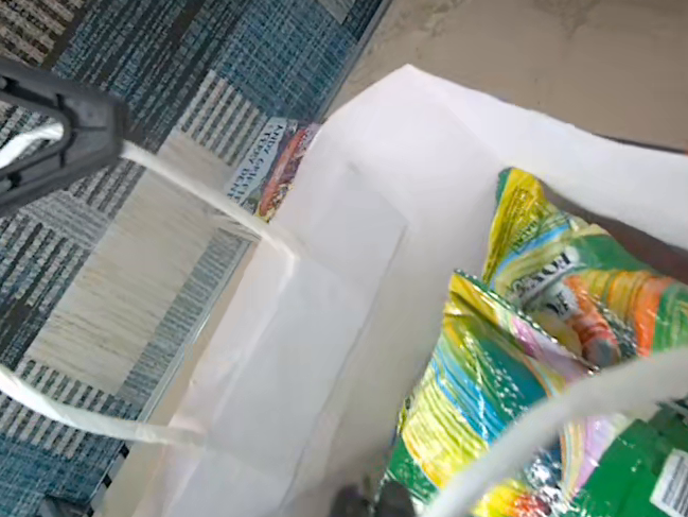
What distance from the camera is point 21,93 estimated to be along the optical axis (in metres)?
0.191

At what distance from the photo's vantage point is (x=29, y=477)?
781mm

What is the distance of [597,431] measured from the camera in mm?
236

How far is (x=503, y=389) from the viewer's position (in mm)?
244

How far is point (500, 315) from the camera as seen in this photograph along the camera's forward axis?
0.258 metres

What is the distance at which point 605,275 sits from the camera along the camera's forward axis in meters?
0.241

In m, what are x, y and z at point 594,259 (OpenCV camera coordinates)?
(0.086, -0.001, 0.246)

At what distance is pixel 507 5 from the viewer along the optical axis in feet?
2.117

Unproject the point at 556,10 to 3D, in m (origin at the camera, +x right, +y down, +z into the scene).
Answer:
(0.188, -0.207, 0.600)

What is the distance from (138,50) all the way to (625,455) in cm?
62.1

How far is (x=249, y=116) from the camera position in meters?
0.805

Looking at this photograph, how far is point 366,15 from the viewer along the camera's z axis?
0.860 meters

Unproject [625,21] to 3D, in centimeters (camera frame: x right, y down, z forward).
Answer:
(22.8, -17.9, 54.5)
